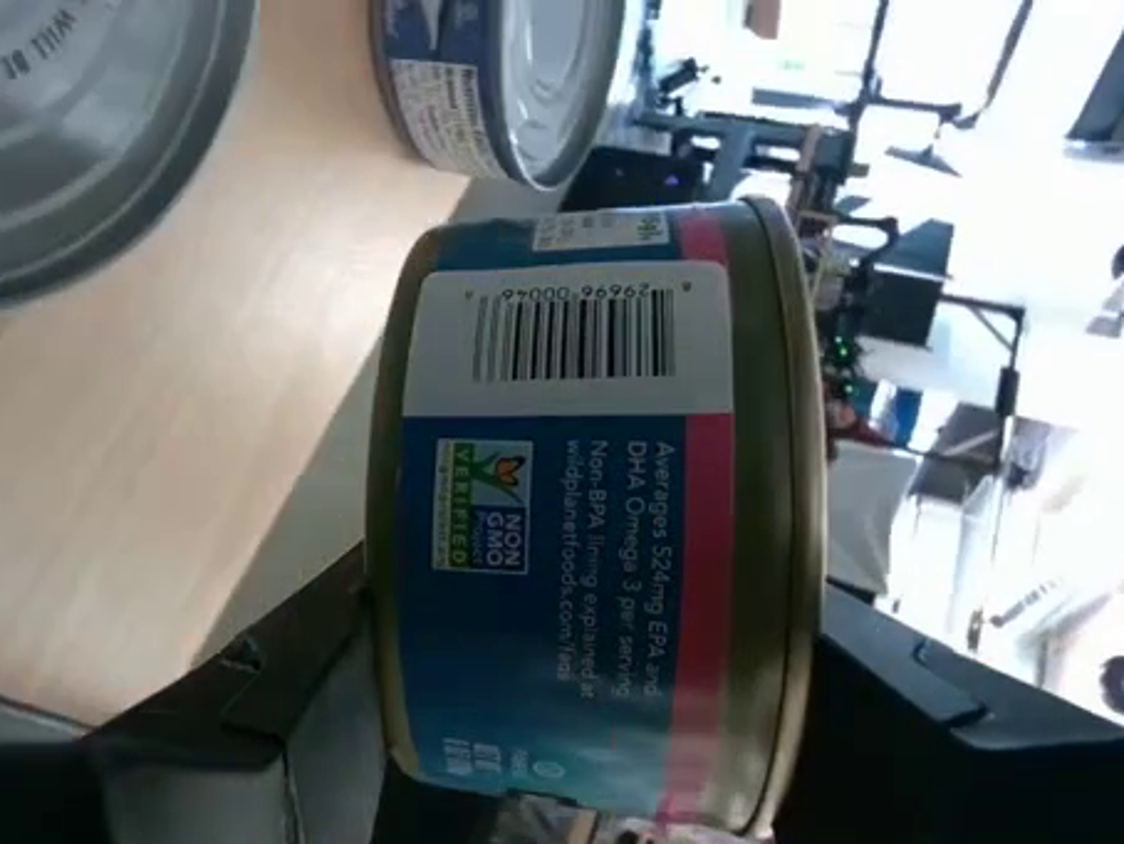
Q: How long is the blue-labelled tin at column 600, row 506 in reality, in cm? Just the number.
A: 6.6
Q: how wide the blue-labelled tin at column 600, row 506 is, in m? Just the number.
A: 0.044
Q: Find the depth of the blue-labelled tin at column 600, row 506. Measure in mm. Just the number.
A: 76
